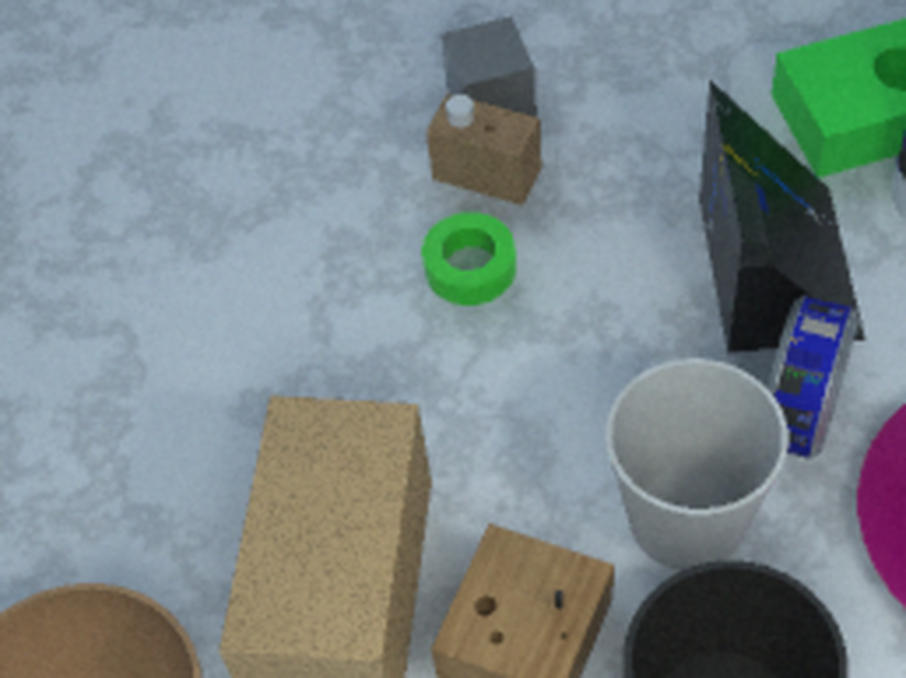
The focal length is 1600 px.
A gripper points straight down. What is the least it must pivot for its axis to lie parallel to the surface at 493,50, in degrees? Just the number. 90
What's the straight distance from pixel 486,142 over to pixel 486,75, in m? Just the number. 0.053
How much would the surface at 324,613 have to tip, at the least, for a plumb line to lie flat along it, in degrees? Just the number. 90
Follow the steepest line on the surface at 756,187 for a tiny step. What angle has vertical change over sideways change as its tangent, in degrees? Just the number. 52
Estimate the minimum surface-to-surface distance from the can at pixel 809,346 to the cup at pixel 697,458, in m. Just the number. 0.009
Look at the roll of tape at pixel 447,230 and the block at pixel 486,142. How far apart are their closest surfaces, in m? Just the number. 0.028
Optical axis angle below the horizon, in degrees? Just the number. 55
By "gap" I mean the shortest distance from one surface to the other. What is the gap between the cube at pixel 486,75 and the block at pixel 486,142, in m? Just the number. 0.007
